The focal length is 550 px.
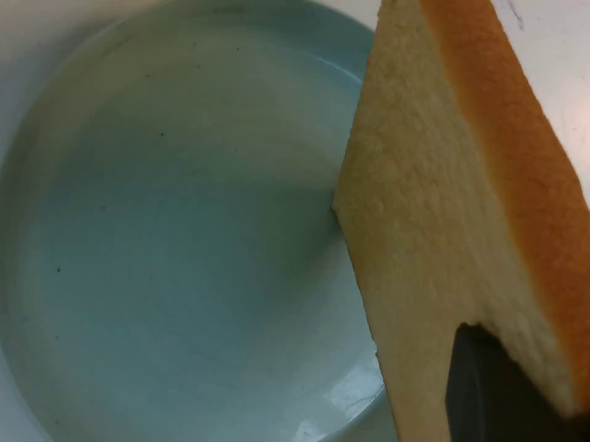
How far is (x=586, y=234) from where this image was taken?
91mm

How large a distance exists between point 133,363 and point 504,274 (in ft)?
0.442

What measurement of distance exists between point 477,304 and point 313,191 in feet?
0.385

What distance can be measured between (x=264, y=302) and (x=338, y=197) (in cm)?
4.9

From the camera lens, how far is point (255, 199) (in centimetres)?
21.2

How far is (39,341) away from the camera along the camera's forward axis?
180 millimetres

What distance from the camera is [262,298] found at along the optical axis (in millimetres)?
209

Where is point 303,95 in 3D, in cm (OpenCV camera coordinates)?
(0.3, -5.0, 22.3)

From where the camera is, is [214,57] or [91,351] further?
[214,57]

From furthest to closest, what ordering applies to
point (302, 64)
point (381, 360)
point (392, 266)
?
point (302, 64) > point (381, 360) > point (392, 266)

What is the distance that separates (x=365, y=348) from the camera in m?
0.226

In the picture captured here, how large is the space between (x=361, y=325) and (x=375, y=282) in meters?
0.041

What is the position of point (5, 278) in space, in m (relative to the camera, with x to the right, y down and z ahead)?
(-0.094, 0.019, 0.181)

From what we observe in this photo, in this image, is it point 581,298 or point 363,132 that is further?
point 363,132

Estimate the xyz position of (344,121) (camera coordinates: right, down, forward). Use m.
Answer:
(0.020, -0.041, 0.229)

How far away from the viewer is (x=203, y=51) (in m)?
0.207

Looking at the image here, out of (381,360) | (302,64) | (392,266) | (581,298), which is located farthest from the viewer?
(302,64)

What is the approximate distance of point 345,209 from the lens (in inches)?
8.33

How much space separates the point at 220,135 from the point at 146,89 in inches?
1.21

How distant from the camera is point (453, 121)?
11.3 centimetres

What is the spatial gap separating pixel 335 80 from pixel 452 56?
11.8 cm

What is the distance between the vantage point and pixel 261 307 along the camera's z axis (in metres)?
0.209
